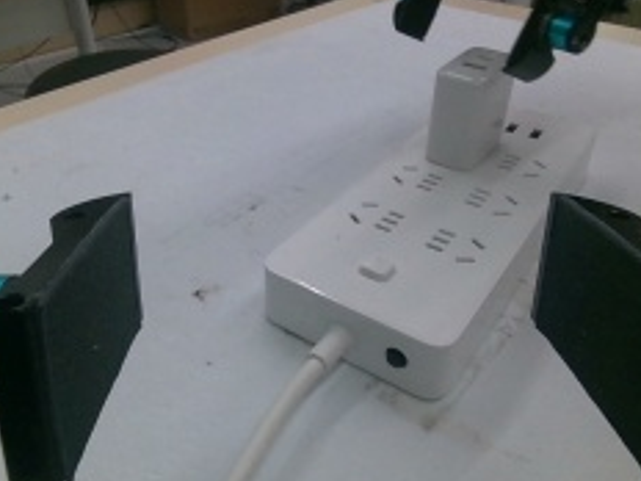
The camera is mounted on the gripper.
Q: With sorted(objs, key=lambda o: -o.x), would the white USB charger appear after or before a detection at the image's centre column?
A: before
Q: Turn the image a quarter turn anticlockwise: which of the strip or the white USB charger is then nearer the right-hand edge?
A: the strip
